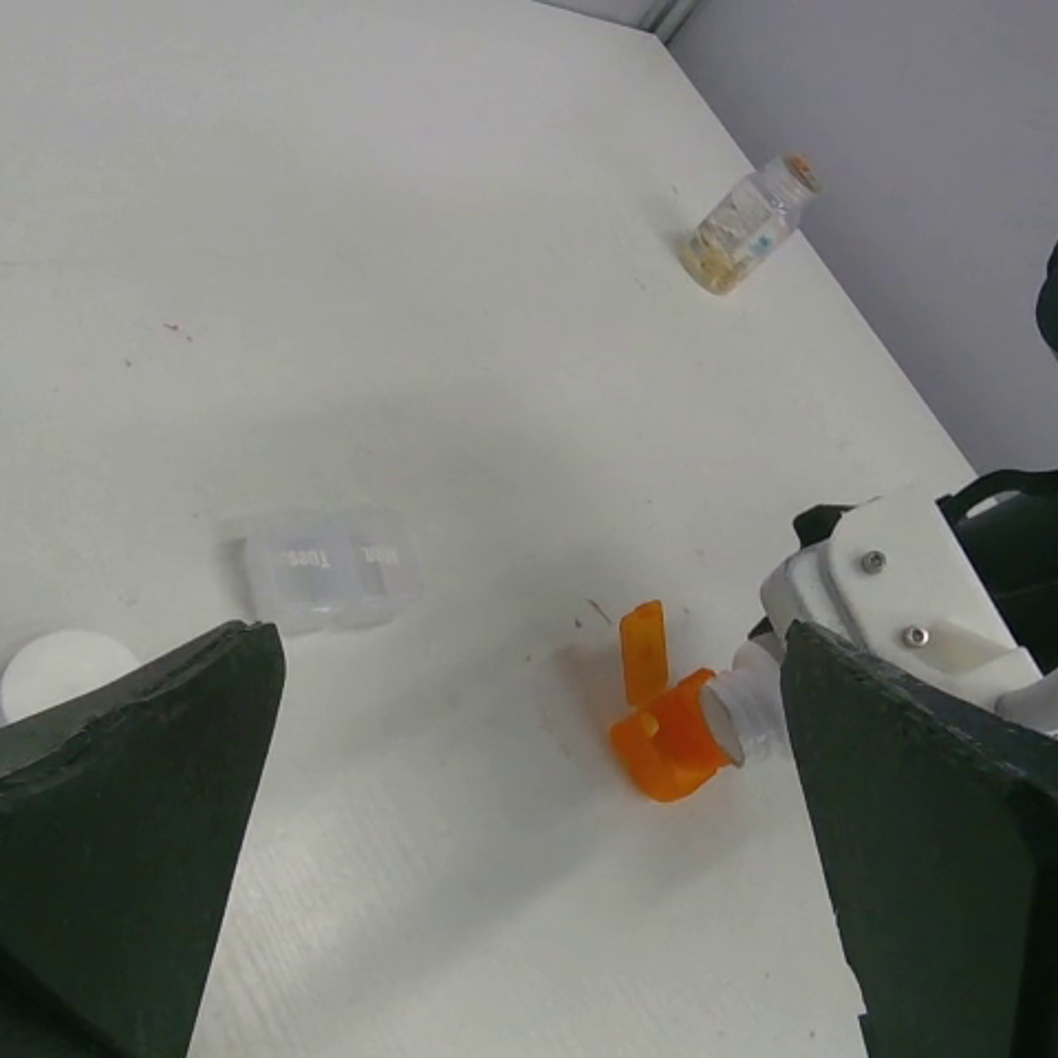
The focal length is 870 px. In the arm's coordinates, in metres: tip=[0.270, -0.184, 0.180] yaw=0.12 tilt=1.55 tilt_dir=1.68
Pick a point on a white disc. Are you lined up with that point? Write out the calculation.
White disc: at (62, 666)
Going straight down, the gripper lands at: (239, 876)
Gap right in the picture ≈ -0.067 m
Gap up in the picture ≈ 0.048 m
Picture right, in the arm's axes = (cos(yaw), sin(yaw)) = (cos(0.12), sin(0.12)) = (0.993, 0.120)
Picture up, in the arm's axes = (-sin(yaw), cos(yaw)) = (-0.120, 0.993)
Move = gap right × picture right + gap up × picture up = -0.067 × (0.993, 0.120) + 0.048 × (-0.120, 0.993) = (-0.072, 0.040) m
Goal = tip + move = (0.270, -0.184) + (-0.072, 0.040) = (0.198, -0.144) m
Distance to move = √((-0.072)² + 0.040²) = 0.082 m
Lined up (within 0.02 m)? 0.082 ≥ 0.02, so no
